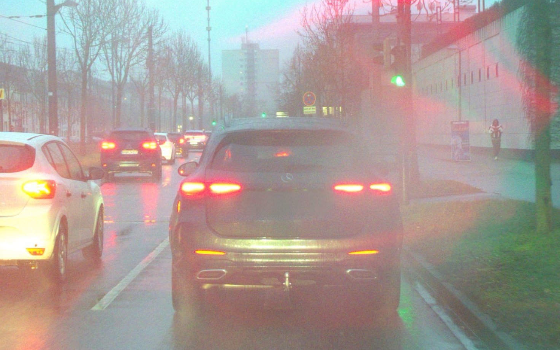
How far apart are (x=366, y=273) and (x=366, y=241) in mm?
233

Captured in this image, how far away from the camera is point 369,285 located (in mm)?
9528

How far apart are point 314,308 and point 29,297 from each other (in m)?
3.34

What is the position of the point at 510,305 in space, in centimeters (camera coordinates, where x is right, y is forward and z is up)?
(181, 1018, -102)

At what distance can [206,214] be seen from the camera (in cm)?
953

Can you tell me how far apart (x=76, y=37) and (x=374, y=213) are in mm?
43890

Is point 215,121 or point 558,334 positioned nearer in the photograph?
point 558,334

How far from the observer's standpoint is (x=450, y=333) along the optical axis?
9562 mm

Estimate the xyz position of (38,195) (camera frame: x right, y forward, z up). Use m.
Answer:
(-2.21, 11.97, -0.19)

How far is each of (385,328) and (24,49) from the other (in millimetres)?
44235

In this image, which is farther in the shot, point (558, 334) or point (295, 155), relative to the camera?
point (295, 155)

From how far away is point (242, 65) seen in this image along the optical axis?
9605 millimetres

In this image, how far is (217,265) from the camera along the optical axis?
31.3 feet

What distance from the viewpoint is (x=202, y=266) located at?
957cm

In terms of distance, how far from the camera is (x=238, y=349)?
9571 millimetres

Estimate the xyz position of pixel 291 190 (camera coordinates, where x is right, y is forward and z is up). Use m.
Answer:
(0.09, 9.56, -0.11)

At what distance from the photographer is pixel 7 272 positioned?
11.8m

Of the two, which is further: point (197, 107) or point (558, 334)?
point (197, 107)

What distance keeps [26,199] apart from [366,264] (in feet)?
12.5

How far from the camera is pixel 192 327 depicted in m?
9.53

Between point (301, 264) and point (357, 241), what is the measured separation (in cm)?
44
